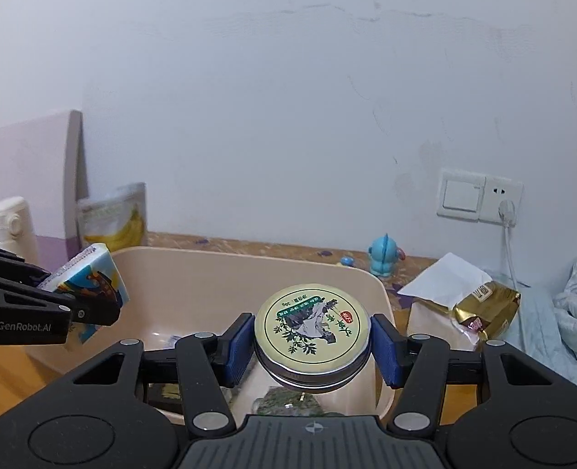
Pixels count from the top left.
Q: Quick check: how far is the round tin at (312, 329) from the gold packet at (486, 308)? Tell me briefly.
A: 32.3 cm or so.
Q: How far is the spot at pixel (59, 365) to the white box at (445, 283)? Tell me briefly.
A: About 44.3 cm.
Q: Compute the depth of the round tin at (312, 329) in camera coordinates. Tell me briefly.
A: Looks like 12.6 cm.
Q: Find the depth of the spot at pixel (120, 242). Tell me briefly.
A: Looks like 50.6 cm.
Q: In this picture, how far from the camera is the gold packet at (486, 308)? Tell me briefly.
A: It's roughly 35.1 cm from the lens.
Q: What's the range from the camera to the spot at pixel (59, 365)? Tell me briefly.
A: 24.1 cm or so.
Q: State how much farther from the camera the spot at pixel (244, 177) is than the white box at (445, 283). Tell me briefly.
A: Around 25.5 cm deeper.
